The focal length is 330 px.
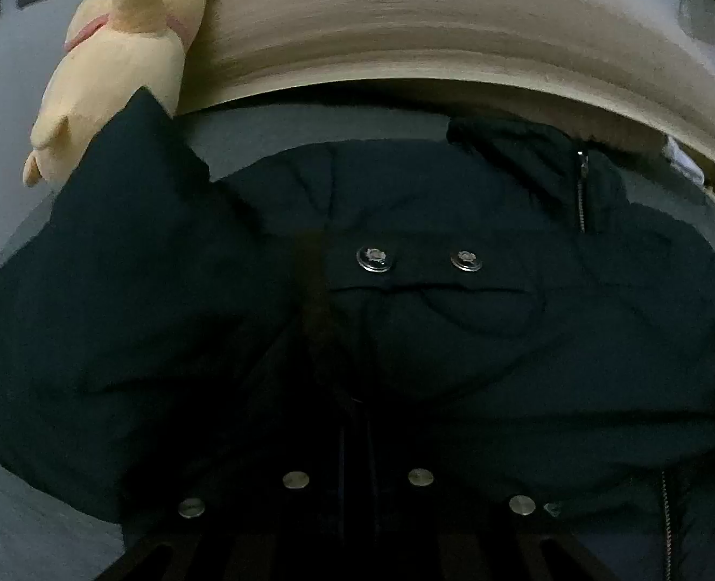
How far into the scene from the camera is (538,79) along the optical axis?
0.309m

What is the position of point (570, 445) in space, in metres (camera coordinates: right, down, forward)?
(0.083, 0.057, 0.098)

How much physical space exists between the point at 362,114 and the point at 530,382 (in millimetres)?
334

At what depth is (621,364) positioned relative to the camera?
0.114m

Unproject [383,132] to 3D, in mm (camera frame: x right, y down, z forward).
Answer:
(27, -161, 308)

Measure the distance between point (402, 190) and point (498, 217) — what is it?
0.057 metres

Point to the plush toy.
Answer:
[124,53]

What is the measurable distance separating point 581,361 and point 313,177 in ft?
0.542

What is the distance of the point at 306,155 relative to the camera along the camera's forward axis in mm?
195

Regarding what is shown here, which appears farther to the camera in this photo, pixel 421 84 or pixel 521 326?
pixel 421 84

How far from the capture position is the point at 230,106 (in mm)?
374

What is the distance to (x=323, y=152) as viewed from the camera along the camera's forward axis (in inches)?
7.81

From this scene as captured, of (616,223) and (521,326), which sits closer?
(521,326)

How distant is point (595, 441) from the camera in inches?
3.82

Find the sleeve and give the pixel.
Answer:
(93, 306)

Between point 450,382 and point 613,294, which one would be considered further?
point 613,294

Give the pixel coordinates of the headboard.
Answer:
(454, 32)

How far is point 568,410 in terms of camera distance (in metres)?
0.105

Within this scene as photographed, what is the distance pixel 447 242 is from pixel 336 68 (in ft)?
1.130

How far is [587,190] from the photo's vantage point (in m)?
0.187
